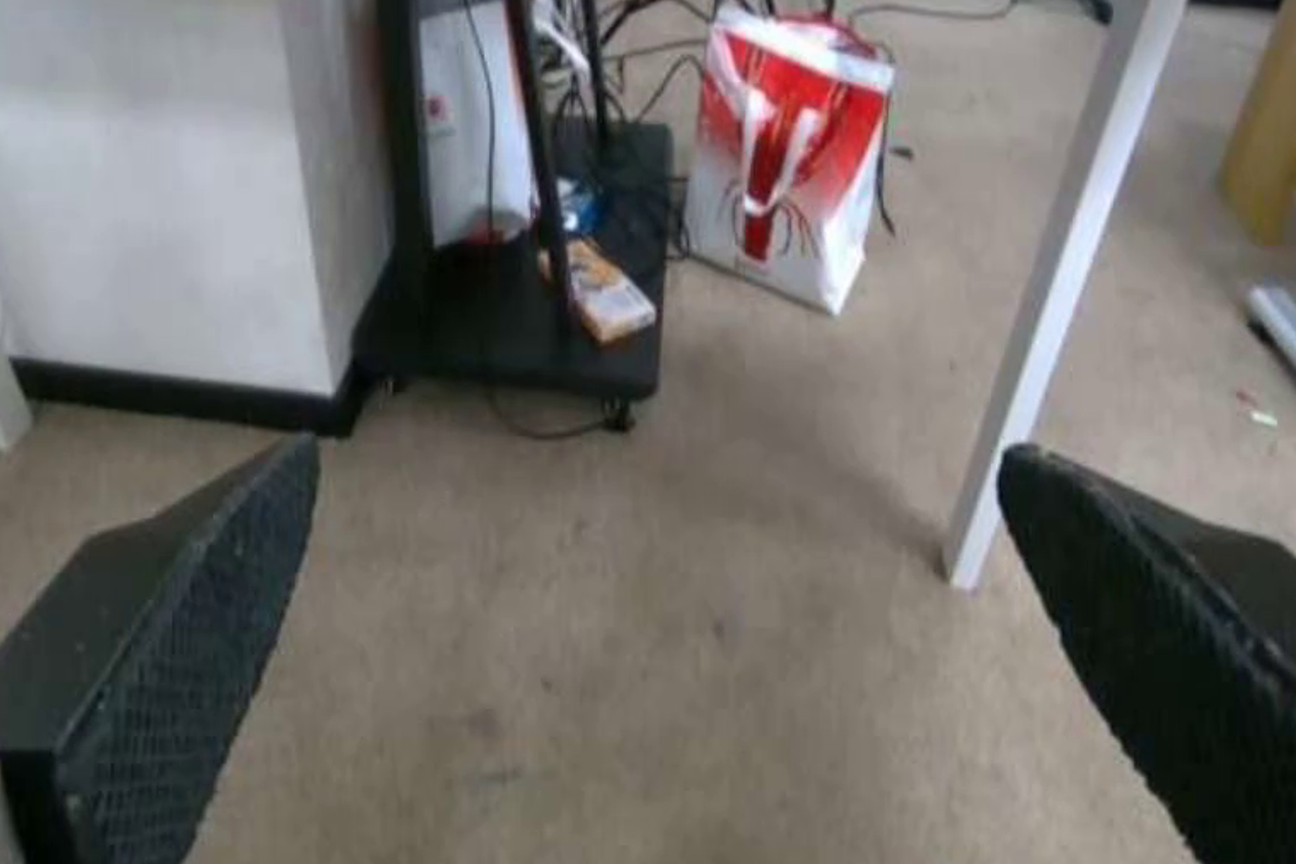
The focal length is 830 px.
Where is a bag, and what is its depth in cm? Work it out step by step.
Position in the image: (795, 92)
Opposite edges: (697, 146), (875, 174)
Size in pixels = sqrt((875 - 697)^2 + (174 - 146)^2) = 180 px
Actual size: about 27.8 cm
Depth = focal length * actual size / size in pixels = 830 * 27.8 / 180 = 128.2 cm
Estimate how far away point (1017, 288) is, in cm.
141.4
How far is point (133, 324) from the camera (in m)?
1.051
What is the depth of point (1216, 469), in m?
1.112
